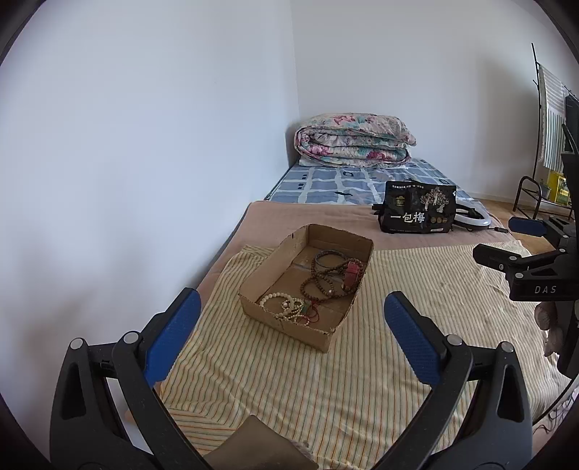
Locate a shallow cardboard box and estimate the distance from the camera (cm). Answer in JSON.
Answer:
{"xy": [275, 307], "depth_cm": 38.2}

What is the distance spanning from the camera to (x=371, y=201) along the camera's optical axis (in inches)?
32.21

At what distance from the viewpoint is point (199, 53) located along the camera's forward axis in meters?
0.37

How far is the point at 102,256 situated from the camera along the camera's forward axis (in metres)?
0.23

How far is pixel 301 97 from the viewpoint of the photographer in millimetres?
1546

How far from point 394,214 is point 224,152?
1.643 feet

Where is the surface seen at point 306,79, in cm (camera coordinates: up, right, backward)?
(116.2, 13.0, -145.9)

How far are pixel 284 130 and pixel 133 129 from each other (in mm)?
1030

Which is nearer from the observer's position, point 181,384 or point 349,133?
point 181,384

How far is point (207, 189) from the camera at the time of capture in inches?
20.14

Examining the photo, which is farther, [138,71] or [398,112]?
[398,112]

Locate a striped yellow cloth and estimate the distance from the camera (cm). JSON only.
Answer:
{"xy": [326, 391], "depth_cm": 24.8}

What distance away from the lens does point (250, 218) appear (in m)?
0.70

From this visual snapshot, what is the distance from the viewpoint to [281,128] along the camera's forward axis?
1.15m

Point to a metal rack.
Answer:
[535, 152]

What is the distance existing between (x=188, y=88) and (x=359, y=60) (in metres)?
1.55

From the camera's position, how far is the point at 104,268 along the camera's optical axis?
235mm

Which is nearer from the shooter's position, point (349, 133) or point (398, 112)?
point (349, 133)

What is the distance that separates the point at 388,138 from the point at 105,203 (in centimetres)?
133.2

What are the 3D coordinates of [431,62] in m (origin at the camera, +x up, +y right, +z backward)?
(1.334, 1.145, -1.135)
